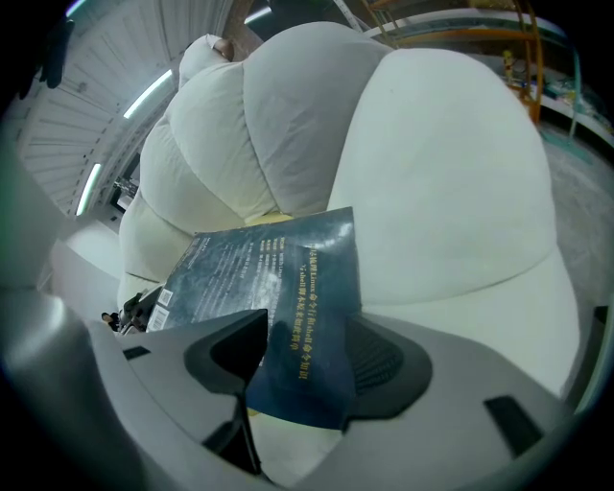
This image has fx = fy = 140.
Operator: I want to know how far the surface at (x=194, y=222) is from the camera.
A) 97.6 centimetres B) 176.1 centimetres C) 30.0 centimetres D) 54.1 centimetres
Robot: C
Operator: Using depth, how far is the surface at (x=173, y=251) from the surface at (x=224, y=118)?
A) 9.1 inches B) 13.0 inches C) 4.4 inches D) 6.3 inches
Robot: B
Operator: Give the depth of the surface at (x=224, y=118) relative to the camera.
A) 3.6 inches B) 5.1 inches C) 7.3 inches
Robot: C
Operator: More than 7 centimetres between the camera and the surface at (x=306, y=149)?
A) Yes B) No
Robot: A
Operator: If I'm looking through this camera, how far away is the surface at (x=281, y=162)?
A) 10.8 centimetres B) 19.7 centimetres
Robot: B
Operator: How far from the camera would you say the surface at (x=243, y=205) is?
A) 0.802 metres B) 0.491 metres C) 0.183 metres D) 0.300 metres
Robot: D
